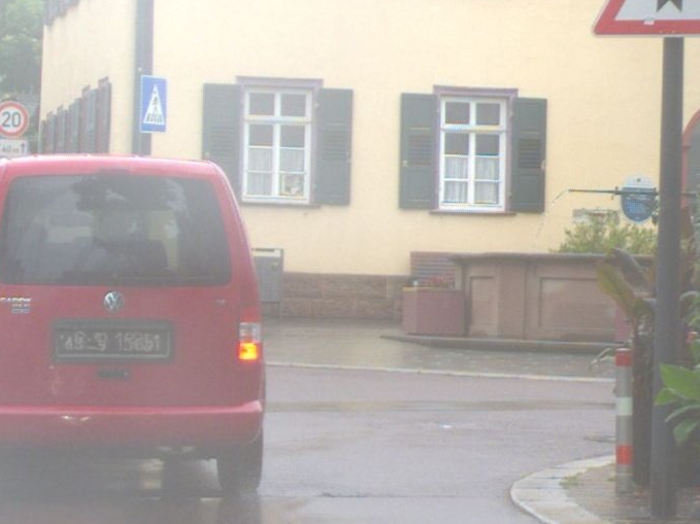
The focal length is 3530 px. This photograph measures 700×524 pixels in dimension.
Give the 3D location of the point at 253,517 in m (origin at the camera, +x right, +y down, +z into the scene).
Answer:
(-0.50, 1.32, 18.33)

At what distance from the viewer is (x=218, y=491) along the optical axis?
19.1 m

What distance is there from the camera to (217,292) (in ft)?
60.1

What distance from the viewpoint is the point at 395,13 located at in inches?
1868

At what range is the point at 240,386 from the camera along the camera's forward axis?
18.3 metres

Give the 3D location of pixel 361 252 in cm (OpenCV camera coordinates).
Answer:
(15, -12, 4726)

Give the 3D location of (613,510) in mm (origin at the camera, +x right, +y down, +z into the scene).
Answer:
(1349, 1263, 18025)

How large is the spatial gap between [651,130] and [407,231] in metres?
3.65

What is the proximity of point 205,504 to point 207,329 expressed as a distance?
2.98ft

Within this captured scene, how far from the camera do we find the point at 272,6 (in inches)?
1856

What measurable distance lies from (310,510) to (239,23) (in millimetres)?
29394

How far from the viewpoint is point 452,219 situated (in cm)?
4745

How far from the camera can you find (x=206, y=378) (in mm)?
18295

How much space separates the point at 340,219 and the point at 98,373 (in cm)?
2906

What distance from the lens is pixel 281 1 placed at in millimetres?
47175

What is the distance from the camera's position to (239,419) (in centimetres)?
1827

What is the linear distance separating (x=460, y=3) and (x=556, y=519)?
1173 inches
